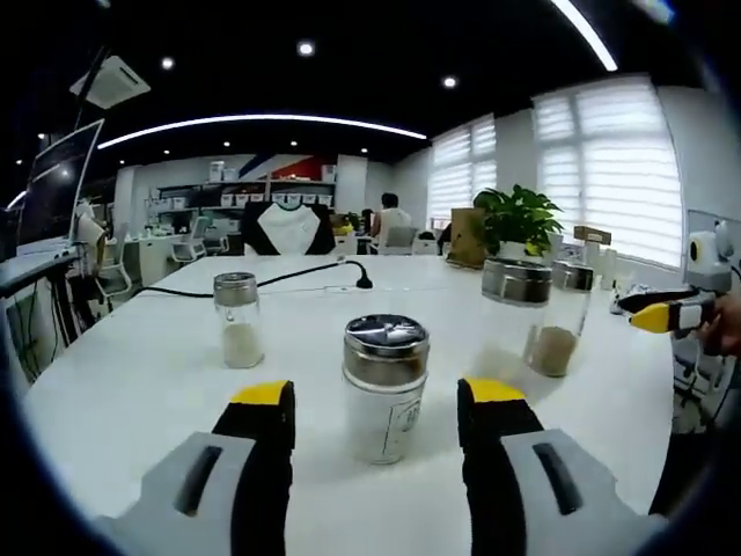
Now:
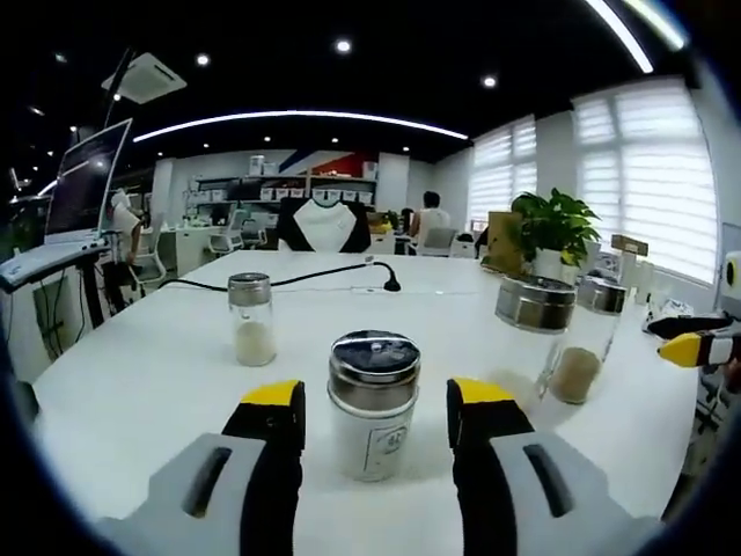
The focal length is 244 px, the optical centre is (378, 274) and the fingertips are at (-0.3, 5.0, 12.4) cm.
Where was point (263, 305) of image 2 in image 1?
[250, 305]
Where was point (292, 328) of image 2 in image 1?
[274, 330]
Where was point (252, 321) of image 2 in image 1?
[239, 322]
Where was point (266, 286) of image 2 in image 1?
[253, 285]
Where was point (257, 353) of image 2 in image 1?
[245, 355]
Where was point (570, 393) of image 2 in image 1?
[551, 367]
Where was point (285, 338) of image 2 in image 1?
[270, 340]
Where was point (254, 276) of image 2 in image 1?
[240, 275]
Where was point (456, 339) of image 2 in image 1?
[435, 329]
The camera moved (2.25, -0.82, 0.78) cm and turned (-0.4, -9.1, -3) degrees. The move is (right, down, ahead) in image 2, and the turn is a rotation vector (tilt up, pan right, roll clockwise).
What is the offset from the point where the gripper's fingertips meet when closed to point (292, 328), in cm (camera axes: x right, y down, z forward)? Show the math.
Same point in image 1: (274, 330)
Lens distortion: too large to triangulate
Estimated depth: about 31.2 cm
Right of the camera: about -11.8 cm
Down from the camera: about 7.3 cm
Offset = (right, down, depth) - fingertips = (-11.8, 7.3, 31.2) - (-0.3, 5.0, 12.4) = (-11.5, 2.3, 18.8) cm
Between the fingers? no
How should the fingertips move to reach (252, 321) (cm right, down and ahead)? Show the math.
Same point in image 1: (239, 322)
Lens distortion: too large to triangulate
Estimated depth: about 20.2 cm
Right of the camera: about -11.7 cm
Down from the camera: about 4.3 cm
Offset = (right, down, depth) - fingertips = (-11.7, 4.3, 20.2) - (-0.3, 5.0, 12.4) = (-11.4, -0.7, 7.8) cm
Between the fingers? no
